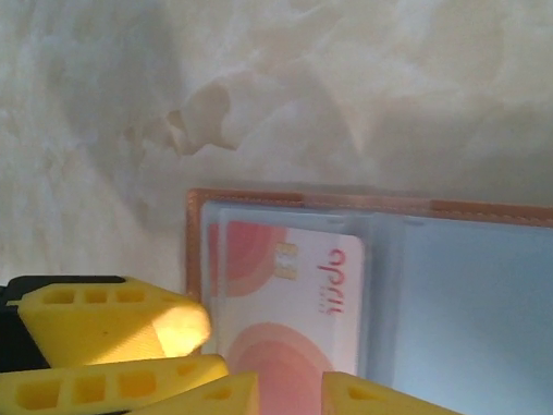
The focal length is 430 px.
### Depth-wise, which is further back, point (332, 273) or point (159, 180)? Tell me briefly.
Point (159, 180) is farther.

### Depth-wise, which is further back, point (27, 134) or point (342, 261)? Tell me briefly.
Point (27, 134) is farther.

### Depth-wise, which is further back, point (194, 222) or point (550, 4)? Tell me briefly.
Point (194, 222) is farther.

